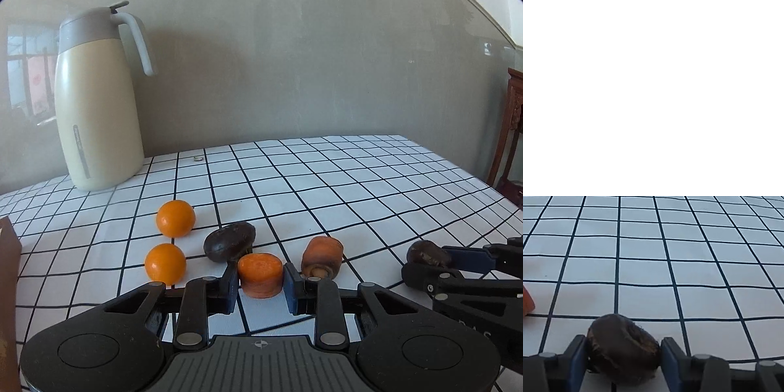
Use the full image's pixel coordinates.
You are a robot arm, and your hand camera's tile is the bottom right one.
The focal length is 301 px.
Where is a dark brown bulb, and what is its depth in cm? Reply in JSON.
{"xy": [623, 348], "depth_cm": 12.9}
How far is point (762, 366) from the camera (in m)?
0.09
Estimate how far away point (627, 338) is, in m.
0.13
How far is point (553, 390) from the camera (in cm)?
9.3
